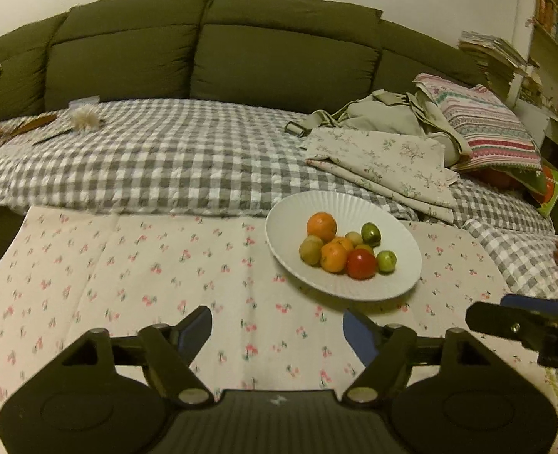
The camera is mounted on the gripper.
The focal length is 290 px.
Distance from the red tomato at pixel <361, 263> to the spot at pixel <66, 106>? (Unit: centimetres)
102 cm.

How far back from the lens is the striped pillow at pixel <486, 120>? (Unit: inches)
22 in.

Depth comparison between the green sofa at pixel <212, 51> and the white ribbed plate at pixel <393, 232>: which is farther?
The green sofa.

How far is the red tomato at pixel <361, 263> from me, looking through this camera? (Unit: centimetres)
33 cm.

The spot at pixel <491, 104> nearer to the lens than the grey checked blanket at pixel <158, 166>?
No.

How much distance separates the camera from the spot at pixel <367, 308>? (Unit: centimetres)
32 cm.

